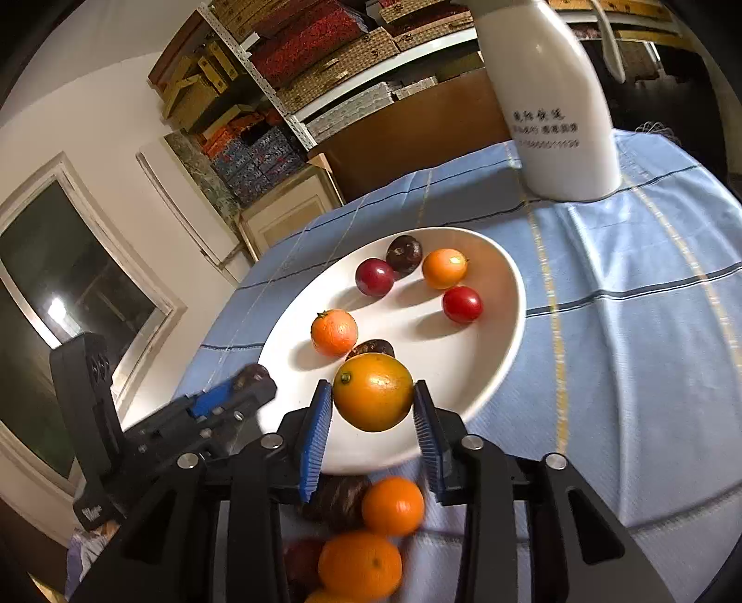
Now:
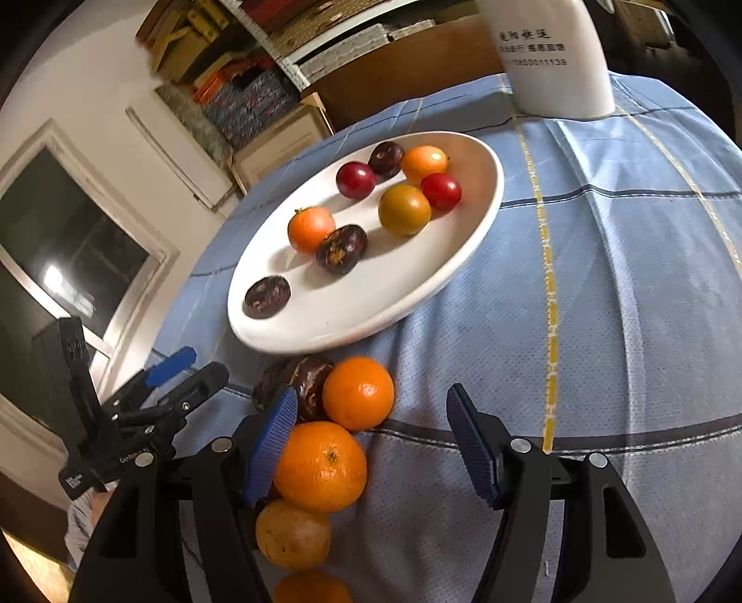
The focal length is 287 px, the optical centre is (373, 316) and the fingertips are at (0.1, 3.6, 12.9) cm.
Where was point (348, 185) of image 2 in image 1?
[368, 284]
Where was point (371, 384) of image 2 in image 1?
[405, 501]
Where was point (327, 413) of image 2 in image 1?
[366, 524]
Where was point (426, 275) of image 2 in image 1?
[453, 400]
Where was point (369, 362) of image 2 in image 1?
[403, 480]
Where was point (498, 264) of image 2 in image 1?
[515, 381]
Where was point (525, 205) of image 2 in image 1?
[541, 315]
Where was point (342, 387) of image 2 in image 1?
[380, 504]
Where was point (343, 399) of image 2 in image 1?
[381, 514]
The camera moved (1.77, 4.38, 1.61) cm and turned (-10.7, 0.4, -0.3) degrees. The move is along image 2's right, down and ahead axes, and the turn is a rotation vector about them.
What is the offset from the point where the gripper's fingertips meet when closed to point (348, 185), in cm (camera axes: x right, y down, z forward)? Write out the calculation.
Same point in image 1: (368, 284)
Lens distortion: too large to triangulate
Depth by eye ~ 26.1 cm
Right of the camera ~ -2.4 cm
Down from the camera ~ -12.8 cm
From the fingertips = (right, down, depth) - fingertips = (-2.4, -12.8, 26.1) - (0.1, 3.6, 12.9) = (-2.5, -16.4, 13.2) cm
Would closing now pinch that exact spot? no
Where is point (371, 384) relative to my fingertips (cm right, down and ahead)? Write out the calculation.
Same point in image 1: (405, 501)
Lens distortion: too large to triangulate
Depth by eye ~ 13.0 cm
Right of the camera = (x - centre x) * depth / focal length = (371 - 373) * 13.0 / 287 = -0.1 cm
Down from the camera = (y - centre y) * depth / focal length = (384 - 316) * 13.0 / 287 = 3.1 cm
From the fingertips = (right, down, depth) - fingertips = (-0.1, 3.1, 13.0) - (0.1, 3.6, 12.9) = (-0.2, -0.5, 0.1) cm
Would closing now pinch that exact spot? yes
